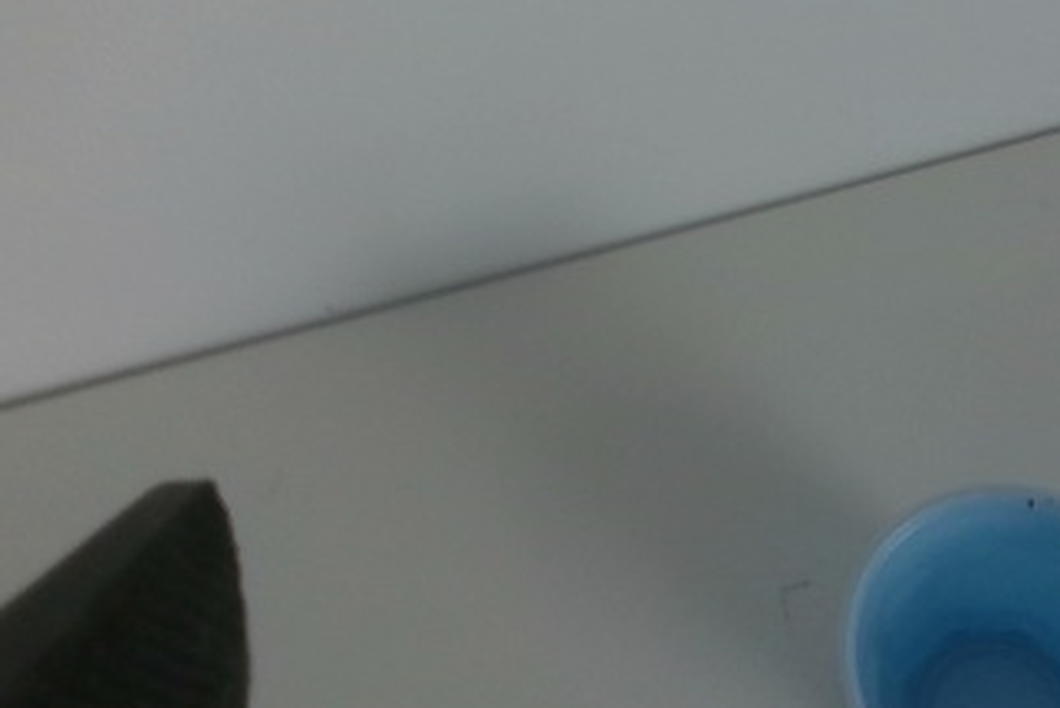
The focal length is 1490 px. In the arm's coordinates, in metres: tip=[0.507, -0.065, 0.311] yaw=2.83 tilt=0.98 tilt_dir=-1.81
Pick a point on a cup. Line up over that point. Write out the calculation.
Cup: at (1012, 680)
Spot straight below the gripper: below the picture
Error right in the picture ≈ 0.043 m
Error up in the picture ≈ 0.055 m
Picture right, in the arm's axes = (cos(yaw), sin(yaw)) = (cos(2.83), sin(2.83)) = (-0.952, 0.307)
Picture up, in the arm's axes = (-sin(yaw), cos(yaw)) = (-0.307, -0.952)
Move = error right × picture right + error up × picture up = 0.043 × (-0.952, 0.307) + 0.055 × (-0.307, -0.952) = (-0.058, -0.039) m
Target = tip + move = (0.507, -0.065) + (-0.058, -0.039) = (0.449, -0.104) m
Length of the move = √((-0.058)² + (-0.039)²) = 0.070 m
Lined up before moving (within 0.02 m)? 0.070 ≥ 0.02, so no
